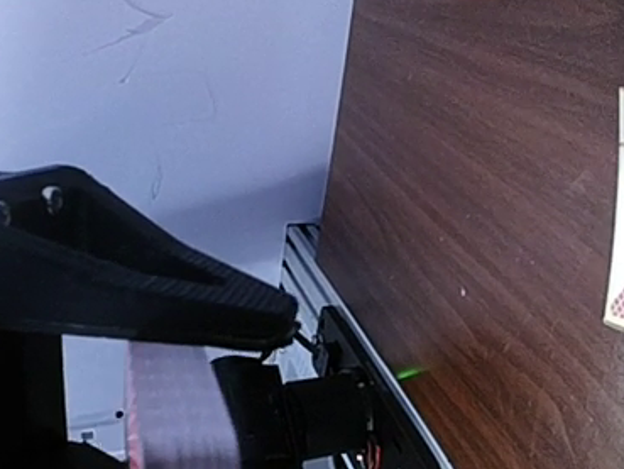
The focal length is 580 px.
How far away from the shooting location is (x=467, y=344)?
12.91 inches

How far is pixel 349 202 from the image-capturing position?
0.47 meters

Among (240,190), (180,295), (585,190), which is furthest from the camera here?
(240,190)

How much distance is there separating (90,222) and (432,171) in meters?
0.26

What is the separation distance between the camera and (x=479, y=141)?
30.9 centimetres

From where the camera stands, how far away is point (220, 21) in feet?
1.51

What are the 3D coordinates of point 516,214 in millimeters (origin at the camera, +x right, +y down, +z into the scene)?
(106, -12, 286)

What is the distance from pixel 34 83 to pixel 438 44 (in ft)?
1.06

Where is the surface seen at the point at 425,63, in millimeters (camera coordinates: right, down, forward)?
(73, -109, 352)

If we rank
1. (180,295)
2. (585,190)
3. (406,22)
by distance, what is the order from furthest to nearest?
(406,22) → (585,190) → (180,295)

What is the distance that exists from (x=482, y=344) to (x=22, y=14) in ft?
1.36

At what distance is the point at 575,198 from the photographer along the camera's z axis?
0.811 feet

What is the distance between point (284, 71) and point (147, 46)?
0.12 m

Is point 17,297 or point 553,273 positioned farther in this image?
point 553,273

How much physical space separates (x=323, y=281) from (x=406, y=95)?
208 millimetres

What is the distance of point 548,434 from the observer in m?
0.26

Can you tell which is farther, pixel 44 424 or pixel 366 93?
pixel 366 93

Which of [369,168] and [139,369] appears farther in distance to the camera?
[369,168]

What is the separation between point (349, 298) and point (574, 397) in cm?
24.8

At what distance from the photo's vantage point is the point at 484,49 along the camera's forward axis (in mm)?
298

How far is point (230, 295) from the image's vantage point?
0.10 metres

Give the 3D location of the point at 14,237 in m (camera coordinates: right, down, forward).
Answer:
(-0.054, 0.000, 0.095)

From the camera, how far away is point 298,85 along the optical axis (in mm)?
512
